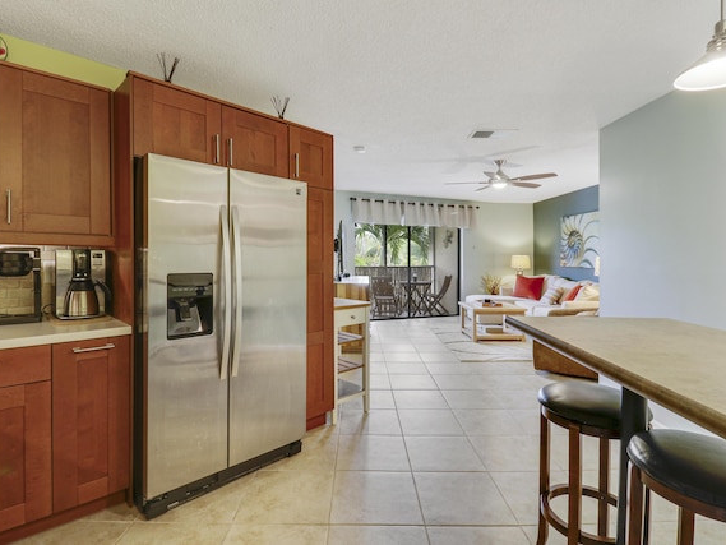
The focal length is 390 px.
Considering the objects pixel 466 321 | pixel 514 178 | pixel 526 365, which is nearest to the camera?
pixel 526 365

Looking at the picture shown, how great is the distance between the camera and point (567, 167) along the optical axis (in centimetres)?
516

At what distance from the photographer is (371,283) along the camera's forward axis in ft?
25.2

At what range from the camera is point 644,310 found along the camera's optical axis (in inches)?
123

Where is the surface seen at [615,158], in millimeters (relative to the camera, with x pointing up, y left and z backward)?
(1008, -2241, -3435)

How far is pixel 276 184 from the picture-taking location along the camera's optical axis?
226 cm

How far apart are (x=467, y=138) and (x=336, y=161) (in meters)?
1.70

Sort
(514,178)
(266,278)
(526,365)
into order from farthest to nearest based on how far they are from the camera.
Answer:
(514,178)
(526,365)
(266,278)

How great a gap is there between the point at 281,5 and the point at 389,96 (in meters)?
1.19

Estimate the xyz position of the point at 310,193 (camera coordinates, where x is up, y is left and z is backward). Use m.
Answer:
(0.55, 0.36, -2.67)

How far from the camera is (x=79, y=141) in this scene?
6.42 feet

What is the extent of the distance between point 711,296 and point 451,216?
5449 millimetres

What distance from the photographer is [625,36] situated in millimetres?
2102

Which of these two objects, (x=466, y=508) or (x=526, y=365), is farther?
(x=526, y=365)

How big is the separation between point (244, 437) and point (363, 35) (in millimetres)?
2293

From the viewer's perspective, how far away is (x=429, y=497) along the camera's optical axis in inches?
79.6

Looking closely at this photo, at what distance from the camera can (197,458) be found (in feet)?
6.40

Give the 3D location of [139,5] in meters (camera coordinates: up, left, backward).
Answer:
(1.26, 1.05, -1.81)

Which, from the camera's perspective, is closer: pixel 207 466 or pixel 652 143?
pixel 207 466

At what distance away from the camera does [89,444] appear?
1.80 metres

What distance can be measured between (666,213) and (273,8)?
3.02m

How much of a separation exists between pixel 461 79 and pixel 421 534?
8.71ft

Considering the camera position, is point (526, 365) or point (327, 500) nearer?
point (327, 500)
